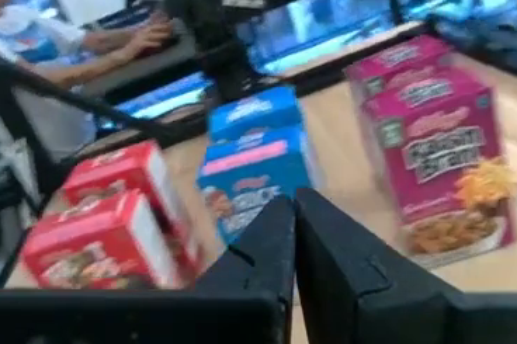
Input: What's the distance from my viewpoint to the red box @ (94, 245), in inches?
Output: Looks like 11.1 in.
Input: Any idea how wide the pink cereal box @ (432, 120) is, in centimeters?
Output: 7.2 cm or so.
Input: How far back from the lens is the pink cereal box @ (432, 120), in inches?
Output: I'd say 10.9 in.
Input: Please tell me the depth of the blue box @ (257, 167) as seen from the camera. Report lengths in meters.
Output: It's roughly 0.288 m from the lens.
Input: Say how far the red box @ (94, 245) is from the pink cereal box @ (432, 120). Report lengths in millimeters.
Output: It comes to 220 mm.
